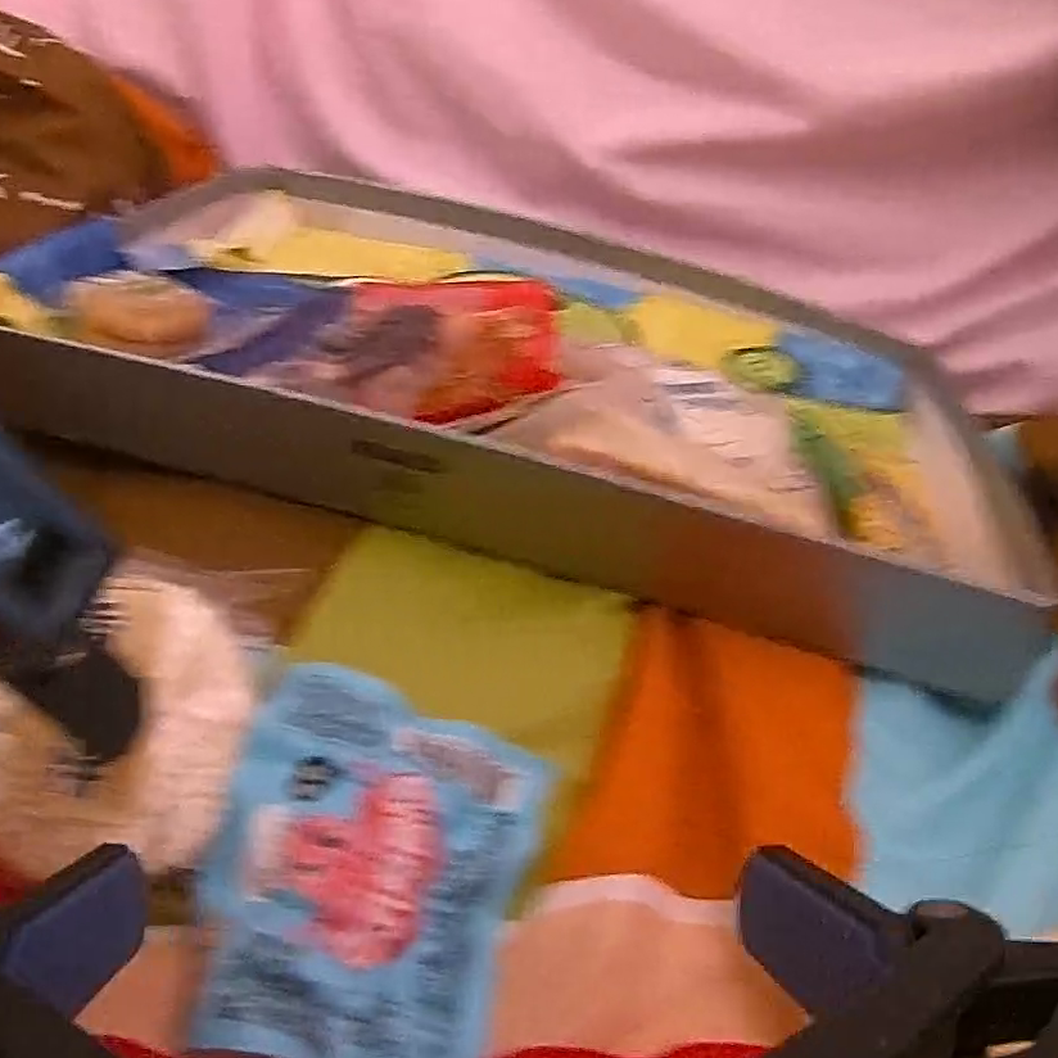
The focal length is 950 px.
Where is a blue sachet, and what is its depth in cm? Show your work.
Position in the image: (366, 896)
Endpoints: (206, 849), (501, 929)
Span in pixels = √((501 - 206)² + (929 - 849)²) = 306 px
Real span ≈ 5.9 cm
Depth = focal length · real span / span in pixels = 950 · 5.9 / 306 = 18.3 cm
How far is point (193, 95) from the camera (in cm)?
45.4
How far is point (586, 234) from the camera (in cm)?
43.4
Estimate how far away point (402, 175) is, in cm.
46.1
